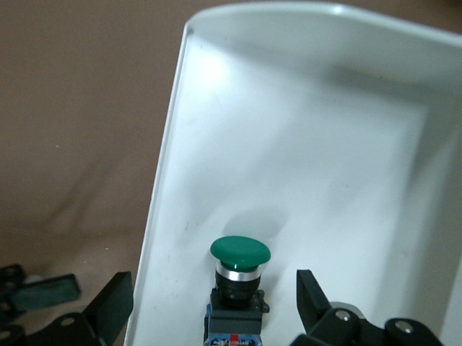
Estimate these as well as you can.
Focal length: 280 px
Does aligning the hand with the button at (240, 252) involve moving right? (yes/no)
yes
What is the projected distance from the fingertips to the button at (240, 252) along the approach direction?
0.4 inches
